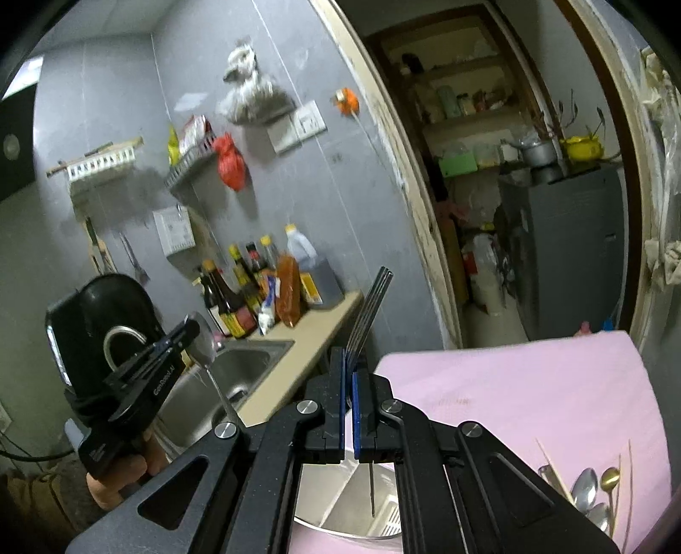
What's the depth to pixel (526, 451)? -> Relative to the camera, pixel (526, 451) sits at a depth of 7.7 inches.
How far away from the viewer does pixel (253, 301) sit? -> The depth of pixel (253, 301) is 32.3 inches.
How far off is pixel (287, 445) from whoever took this picture? -> The distance between the lens and pixel (287, 445) is 2.4 inches.
Which one is deeper in the image, pixel (269, 74) or pixel (473, 184)? -> Between pixel (473, 184) and pixel (269, 74), the object deeper in the scene is pixel (473, 184).
Would you say pixel (132, 268) is behind pixel (130, 389), depth-wise, from the camera's view? -> yep
How far are pixel (253, 301) and pixel (473, 184) from each other? -> A string stretched from pixel (253, 301) to pixel (473, 184) would measure 61.6 inches.
